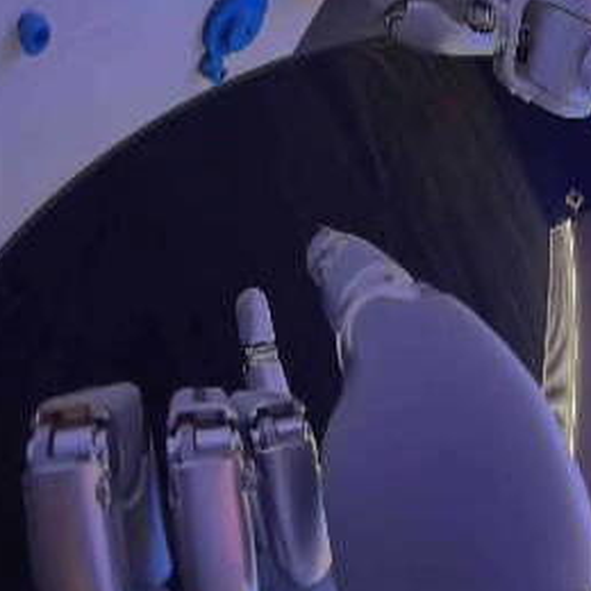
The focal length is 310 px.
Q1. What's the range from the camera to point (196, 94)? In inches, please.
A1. It's about 11.1 in away.

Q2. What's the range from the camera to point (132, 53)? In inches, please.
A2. It's about 7.0 in away.

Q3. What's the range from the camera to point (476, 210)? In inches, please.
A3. It's about 47.4 in away.

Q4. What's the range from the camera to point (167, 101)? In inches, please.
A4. It's about 10.0 in away.

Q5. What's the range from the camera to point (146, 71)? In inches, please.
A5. It's about 8.0 in away.

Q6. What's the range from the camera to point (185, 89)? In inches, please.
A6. It's about 10.3 in away.

